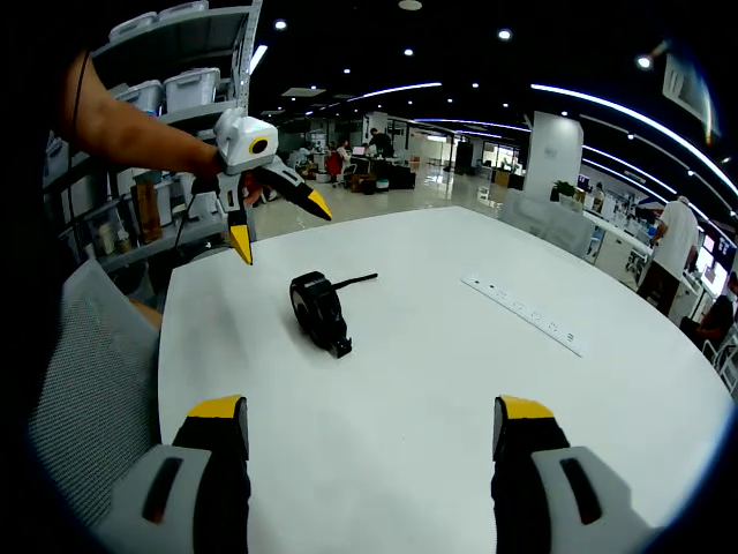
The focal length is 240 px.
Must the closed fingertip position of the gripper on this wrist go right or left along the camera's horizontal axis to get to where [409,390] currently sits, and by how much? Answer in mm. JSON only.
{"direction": "right", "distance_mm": 43}

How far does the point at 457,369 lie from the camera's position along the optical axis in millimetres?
288

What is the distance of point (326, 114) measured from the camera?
511.5 centimetres

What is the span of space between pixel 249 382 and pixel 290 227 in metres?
2.920

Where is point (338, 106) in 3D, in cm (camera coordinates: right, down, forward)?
(-80.7, -470.3, 506.0)

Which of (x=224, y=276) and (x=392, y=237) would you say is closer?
(x=224, y=276)

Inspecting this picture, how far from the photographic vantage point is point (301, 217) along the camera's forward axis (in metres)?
3.254

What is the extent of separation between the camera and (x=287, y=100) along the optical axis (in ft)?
14.822

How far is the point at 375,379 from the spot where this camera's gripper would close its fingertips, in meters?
0.159

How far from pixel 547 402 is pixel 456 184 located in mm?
5711

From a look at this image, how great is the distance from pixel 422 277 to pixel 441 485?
15.12 inches

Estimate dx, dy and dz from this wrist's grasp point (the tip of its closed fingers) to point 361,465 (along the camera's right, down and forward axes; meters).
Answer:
(-0.011, 0.107, 0.059)

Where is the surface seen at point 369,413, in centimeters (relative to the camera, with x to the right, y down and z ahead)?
(0.0, 13.7, 23.7)

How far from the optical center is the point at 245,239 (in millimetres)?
264

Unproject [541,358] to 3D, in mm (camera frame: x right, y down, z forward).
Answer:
(266, 111, 295)

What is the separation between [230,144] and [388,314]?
335mm

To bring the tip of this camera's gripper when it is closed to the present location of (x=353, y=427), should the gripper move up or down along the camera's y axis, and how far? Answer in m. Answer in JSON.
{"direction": "down", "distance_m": 0.084}

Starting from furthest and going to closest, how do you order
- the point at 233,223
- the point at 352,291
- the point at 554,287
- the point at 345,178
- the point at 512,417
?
the point at 345,178, the point at 554,287, the point at 352,291, the point at 233,223, the point at 512,417

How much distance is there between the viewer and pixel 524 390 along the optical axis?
0.824 ft

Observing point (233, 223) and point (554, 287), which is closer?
point (233, 223)

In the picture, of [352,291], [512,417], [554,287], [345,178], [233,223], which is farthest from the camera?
[345,178]

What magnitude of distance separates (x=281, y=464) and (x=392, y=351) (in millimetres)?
200

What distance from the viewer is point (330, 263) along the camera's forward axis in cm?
52.4

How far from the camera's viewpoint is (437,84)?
3.853 metres

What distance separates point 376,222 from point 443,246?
0.834 ft

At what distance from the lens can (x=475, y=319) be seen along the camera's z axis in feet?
1.242

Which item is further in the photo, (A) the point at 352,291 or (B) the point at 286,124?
(B) the point at 286,124
